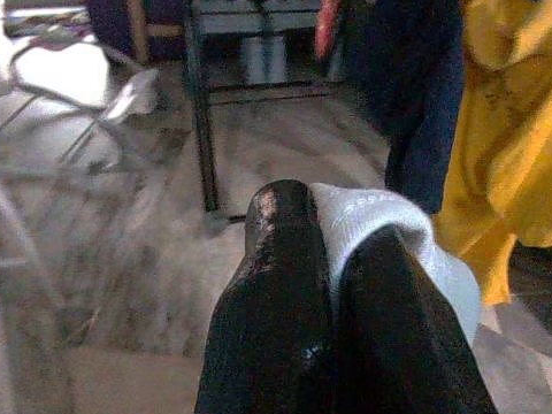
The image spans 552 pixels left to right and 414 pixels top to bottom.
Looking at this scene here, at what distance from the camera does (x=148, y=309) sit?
2.907ft

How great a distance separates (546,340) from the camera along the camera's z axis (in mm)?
897

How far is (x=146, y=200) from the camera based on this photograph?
1.12m

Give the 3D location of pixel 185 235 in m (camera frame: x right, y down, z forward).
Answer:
(-0.197, 0.061, 1.038)

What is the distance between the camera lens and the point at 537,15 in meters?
0.53

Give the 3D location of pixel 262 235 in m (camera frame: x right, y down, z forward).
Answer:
(-0.002, 0.004, 0.070)

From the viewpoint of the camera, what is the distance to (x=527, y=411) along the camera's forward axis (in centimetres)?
79.1

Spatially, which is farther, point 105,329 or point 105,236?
point 105,236

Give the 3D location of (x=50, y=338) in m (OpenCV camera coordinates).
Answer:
(-0.392, 0.228, 0.833)

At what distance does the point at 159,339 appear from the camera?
33.23 inches

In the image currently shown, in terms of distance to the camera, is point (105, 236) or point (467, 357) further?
point (105, 236)

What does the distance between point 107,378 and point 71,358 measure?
7.6 centimetres

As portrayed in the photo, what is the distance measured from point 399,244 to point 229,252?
94.9cm

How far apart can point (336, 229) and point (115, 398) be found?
79.9 cm

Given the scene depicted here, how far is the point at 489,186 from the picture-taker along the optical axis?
635mm

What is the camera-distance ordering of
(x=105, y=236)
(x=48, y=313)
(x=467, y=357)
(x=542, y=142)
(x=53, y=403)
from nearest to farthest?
(x=467, y=357) < (x=542, y=142) < (x=53, y=403) < (x=48, y=313) < (x=105, y=236)

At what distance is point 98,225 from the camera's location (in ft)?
3.42

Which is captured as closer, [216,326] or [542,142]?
[216,326]

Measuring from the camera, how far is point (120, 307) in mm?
887

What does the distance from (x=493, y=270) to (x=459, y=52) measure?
414mm

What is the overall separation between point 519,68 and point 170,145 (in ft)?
3.06

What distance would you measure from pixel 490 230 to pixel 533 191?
0.17m

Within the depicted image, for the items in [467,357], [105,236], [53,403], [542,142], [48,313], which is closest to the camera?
[467,357]
